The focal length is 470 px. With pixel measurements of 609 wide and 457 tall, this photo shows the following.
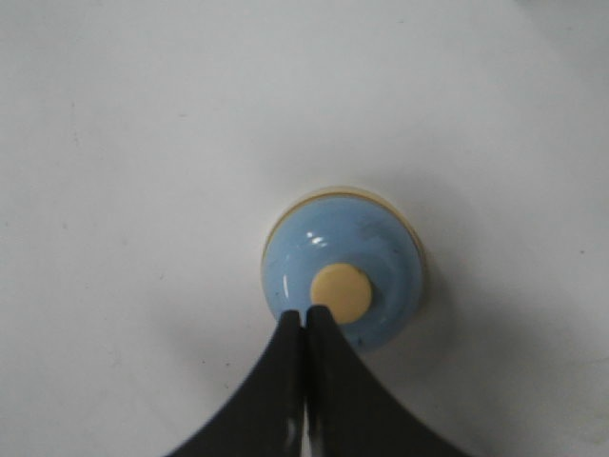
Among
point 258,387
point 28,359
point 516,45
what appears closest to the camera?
point 258,387

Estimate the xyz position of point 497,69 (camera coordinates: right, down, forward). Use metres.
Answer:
(0.077, -0.058, 0.186)

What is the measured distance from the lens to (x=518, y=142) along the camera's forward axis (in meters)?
0.19

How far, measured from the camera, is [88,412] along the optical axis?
20.9cm

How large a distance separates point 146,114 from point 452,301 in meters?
0.15

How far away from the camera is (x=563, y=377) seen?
0.640ft

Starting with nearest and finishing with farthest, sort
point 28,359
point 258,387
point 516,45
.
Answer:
point 258,387, point 516,45, point 28,359

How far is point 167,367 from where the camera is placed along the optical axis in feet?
0.67

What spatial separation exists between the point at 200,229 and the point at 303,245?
0.06m

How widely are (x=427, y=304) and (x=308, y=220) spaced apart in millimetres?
70

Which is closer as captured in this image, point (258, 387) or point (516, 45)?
point (258, 387)

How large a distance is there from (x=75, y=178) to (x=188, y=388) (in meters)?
0.10

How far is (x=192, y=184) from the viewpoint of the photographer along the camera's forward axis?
19.6cm

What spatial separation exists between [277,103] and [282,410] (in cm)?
14.2

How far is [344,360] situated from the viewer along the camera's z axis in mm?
87

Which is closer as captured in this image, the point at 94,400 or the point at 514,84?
the point at 514,84

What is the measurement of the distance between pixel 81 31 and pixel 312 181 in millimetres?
112

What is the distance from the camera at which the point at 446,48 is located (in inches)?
7.40

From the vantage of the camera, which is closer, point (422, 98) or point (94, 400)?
point (422, 98)

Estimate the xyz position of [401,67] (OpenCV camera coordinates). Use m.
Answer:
(0.040, -0.060, 0.189)

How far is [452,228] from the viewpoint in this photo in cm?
19.1

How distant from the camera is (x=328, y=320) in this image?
10.6 centimetres

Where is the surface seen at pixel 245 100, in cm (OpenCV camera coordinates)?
(-2.3, -4.8, 19.3)
